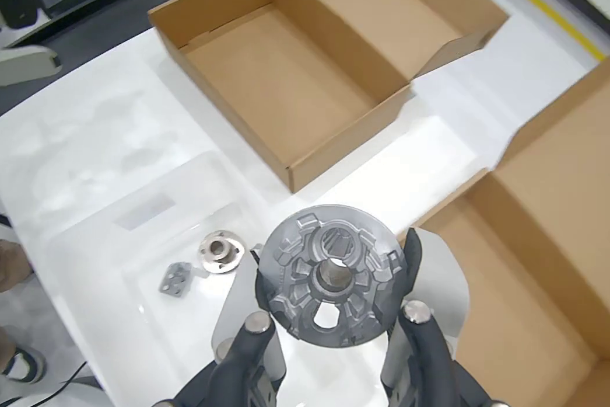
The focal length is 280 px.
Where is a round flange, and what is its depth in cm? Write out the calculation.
Location: (222, 250)
Opposite edges: (210, 272), (230, 232)
Apparent span = √((230 − 210)² + (272 − 232)²) = 45 px
Physical span ≈ 5.4 cm
Distance from the camera = focal length × physical span / apparent span = 280 × 5.4 / 45 = 33.6 cm
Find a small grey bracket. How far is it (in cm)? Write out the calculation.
Location: (175, 278)
Opposite edges: (170, 295), (180, 262)
Apparent span = √((180 − 170)² + (295 − 262)²) = 34 px
Physical span ≈ 3.9 cm
Distance from the camera = focal length × physical span / apparent span = 280 × 3.9 / 34 = 32.1 cm
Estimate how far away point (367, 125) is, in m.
0.374
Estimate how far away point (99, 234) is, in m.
0.342
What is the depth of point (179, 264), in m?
0.343
